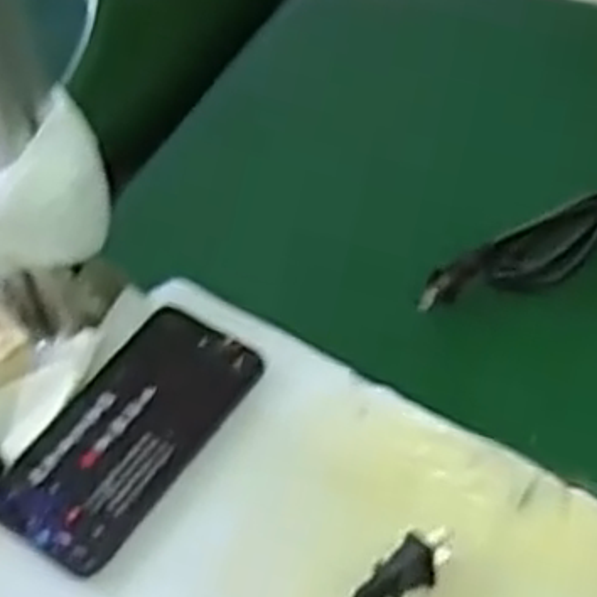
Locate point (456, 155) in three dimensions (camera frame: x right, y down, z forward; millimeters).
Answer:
(116, -106, 853)

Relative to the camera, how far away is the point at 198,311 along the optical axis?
2.173ft

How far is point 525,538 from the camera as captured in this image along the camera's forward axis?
1.897 feet

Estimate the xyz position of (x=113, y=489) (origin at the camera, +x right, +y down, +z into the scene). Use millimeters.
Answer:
(-95, 97, 596)

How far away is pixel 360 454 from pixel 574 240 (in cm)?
20.3

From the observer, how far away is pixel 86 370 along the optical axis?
0.649 metres

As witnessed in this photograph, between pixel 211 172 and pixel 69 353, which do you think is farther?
pixel 211 172

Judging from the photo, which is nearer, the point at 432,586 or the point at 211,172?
the point at 432,586

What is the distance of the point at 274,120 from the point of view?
82.0 cm

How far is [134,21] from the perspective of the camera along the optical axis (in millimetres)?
866

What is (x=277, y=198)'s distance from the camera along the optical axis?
825mm

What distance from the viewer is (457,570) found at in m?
0.564

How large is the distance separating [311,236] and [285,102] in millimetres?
99

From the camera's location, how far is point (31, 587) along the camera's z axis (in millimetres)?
566

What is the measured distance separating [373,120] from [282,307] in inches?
6.01

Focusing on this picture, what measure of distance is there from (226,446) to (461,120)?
0.353 m

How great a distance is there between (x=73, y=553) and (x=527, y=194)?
0.447 m

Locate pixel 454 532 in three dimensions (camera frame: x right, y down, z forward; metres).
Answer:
(0.075, 0.113, 0.578)

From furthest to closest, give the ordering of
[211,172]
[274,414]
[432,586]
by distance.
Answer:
[211,172] → [274,414] → [432,586]

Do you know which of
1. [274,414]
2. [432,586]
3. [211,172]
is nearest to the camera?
[432,586]

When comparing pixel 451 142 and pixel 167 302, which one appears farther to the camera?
pixel 451 142

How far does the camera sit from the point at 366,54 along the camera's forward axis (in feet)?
2.736

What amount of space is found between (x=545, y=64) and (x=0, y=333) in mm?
443
